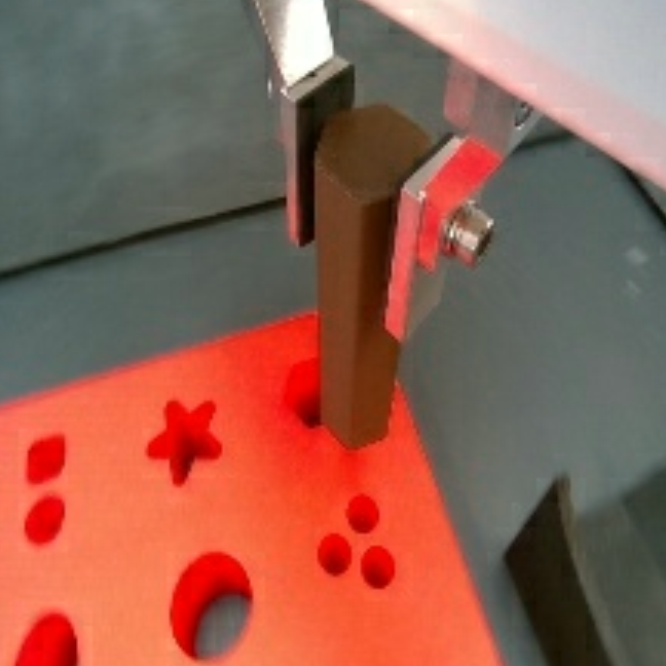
What distance separates point (x=464, y=149) from the camera?
A. 110 millimetres B. 193 millimetres C. 62 millimetres

A

Is point (x=467, y=433) in excess of 200 millimetres from the lens?
A. Yes B. No

A

What is the depth value of point (x=596, y=356)?
A. 1036 millimetres B. 337 millimetres C. 591 millimetres D. 1818 millimetres

B

Judging from the image, how far is point (x=464, y=149) from point (x=50, y=140)?
A. 343 millimetres B. 218 millimetres C. 139 millimetres D. 539 millimetres

A

Please report the distance between the lens and point (x=479, y=497).
A. 144 millimetres B. 73 millimetres C. 565 millimetres D. 285 millimetres

D

How much distance separates the camera from point (x=248, y=87)?
A. 214 millimetres B. 377 millimetres

B

Say how far point (x=596, y=356) is from point (x=479, y=497).
A. 197 millimetres B. 126 millimetres C. 52 millimetres D. 81 millimetres

B

